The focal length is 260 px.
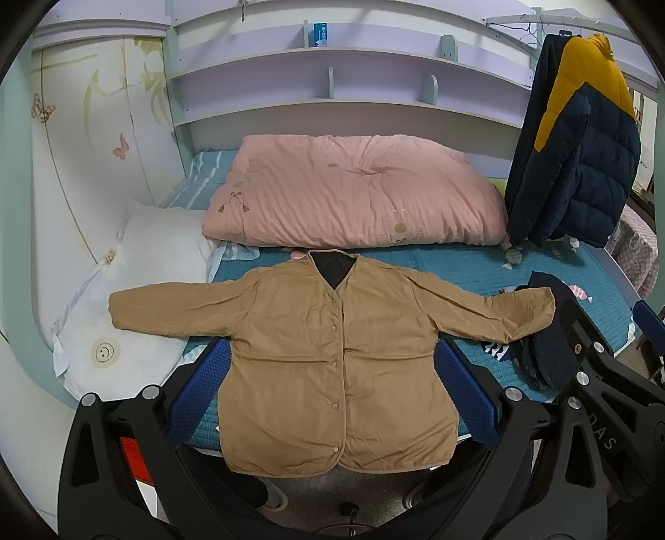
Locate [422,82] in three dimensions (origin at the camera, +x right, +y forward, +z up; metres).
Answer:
(0.416, 0.887, 0.856)

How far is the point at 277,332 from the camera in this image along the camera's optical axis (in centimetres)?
53.3

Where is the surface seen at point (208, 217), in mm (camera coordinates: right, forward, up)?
(-368, 684, 149)

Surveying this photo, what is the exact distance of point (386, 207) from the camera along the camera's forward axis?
2.273 feet

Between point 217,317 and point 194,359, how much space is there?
0.396 feet

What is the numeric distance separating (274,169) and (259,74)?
57.3 cm

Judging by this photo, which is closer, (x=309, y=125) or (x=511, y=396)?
(x=511, y=396)

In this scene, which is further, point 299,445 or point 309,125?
point 309,125

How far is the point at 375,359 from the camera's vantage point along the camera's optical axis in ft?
1.62

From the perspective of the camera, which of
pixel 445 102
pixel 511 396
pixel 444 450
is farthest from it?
pixel 445 102

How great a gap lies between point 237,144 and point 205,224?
0.63 metres

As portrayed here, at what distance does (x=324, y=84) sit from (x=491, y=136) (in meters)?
0.90

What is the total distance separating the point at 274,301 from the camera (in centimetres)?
61.0

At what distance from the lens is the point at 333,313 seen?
583 mm

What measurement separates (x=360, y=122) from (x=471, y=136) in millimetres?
589

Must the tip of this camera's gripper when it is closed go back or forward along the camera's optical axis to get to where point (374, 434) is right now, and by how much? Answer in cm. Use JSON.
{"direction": "forward", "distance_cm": 24.5}

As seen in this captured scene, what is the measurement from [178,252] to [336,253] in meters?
0.47

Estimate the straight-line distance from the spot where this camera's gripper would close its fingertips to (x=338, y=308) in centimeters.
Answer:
46.9

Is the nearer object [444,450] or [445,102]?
[444,450]

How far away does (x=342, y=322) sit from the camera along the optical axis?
56.4cm

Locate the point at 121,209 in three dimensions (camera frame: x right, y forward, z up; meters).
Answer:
(-0.735, 0.646, 0.203)

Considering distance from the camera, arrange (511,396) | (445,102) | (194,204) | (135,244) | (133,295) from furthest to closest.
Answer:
(445,102) → (194,204) → (135,244) → (133,295) → (511,396)

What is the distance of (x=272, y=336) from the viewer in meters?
0.52

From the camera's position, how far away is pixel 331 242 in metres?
0.73

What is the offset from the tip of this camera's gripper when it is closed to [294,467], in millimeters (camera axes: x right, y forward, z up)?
(-65, 206, -310)

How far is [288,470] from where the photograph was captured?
1.089ft

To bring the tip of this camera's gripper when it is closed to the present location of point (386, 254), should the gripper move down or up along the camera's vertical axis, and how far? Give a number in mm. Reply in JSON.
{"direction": "up", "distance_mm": 77}
